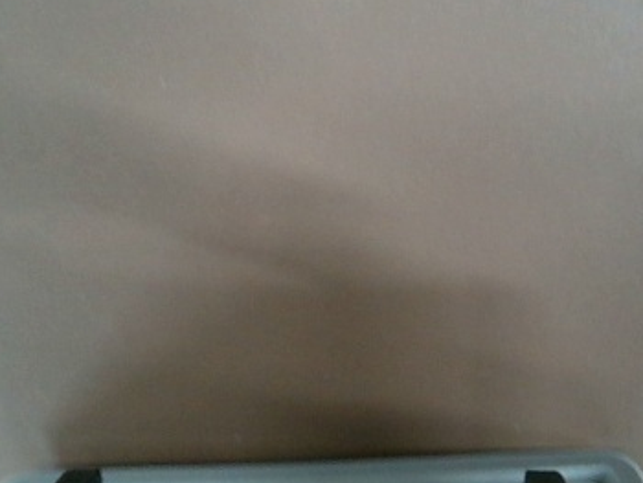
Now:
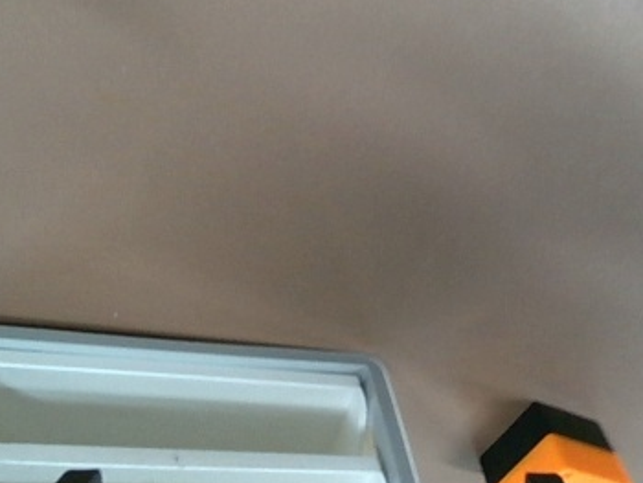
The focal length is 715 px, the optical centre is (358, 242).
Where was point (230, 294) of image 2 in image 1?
[382, 386]
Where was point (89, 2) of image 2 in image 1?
out of view
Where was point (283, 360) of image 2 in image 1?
[478, 474]
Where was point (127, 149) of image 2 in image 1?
[194, 197]
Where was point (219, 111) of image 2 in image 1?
[300, 113]
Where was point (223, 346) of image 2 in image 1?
[388, 463]
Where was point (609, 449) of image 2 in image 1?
out of view
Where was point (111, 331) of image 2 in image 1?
[236, 460]
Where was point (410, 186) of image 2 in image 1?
[612, 170]
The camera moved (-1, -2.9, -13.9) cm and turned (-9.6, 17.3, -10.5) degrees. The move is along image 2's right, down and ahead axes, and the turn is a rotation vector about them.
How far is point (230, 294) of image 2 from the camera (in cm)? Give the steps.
Match in image 1: (382, 386)
Lens distortion: small
Corrected for the turn = (382, 386) rotated by (9.6, -17.3, 10.5) degrees = (147, 249)
Shift in x = 147 - 230 = -83 px
Pixels from centre = 147 - 358 = -211 px
Depth = (focal length * move right - pixels from centre * move ahead) / shift = (715 * (-1) - (-211) * (-13.9)) / (-83) = (-715 - 2932.9) / (-83) = -3647.9 / (-83) = 44.0 cm
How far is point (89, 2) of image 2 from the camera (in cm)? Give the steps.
Match in image 1: out of view, so can't triangulate
Depth ≈ 32.8 cm
